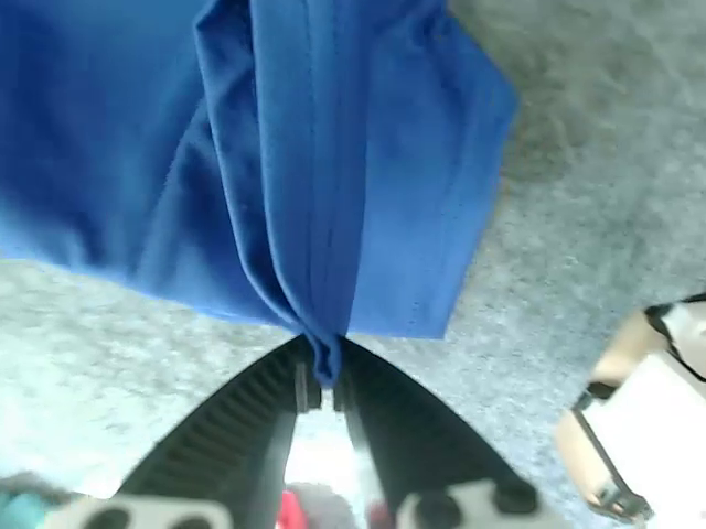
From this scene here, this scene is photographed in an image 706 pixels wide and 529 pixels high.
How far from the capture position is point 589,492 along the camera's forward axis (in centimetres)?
25.9

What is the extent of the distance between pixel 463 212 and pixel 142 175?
110 millimetres

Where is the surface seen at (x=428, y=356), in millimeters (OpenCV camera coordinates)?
(34, 40, 217)

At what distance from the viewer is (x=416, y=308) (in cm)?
18.7

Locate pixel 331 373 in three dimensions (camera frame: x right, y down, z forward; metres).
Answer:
(-0.005, 0.027, 0.127)

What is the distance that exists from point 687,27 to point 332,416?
20.3 cm

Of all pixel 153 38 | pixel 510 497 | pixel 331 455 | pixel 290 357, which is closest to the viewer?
pixel 510 497

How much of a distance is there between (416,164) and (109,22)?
10.4 centimetres

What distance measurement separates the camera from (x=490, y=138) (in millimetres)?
165

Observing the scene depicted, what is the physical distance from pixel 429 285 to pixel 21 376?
176 millimetres

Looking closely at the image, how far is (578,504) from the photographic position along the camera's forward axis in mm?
260

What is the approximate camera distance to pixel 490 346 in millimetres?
216

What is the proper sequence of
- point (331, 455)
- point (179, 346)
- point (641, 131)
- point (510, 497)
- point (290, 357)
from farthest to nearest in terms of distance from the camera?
1. point (331, 455)
2. point (179, 346)
3. point (641, 131)
4. point (290, 357)
5. point (510, 497)

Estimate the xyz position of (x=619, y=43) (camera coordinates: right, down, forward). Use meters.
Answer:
(0.091, -0.075, 0.169)

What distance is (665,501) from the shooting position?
17.4cm

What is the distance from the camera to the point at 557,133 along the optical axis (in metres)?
0.180

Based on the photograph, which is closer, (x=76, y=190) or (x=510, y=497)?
(x=510, y=497)

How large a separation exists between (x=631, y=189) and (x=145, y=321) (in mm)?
198

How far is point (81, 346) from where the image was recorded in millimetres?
207

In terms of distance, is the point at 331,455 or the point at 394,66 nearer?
the point at 394,66

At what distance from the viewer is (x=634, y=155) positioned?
0.608ft

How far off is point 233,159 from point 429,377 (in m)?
0.127
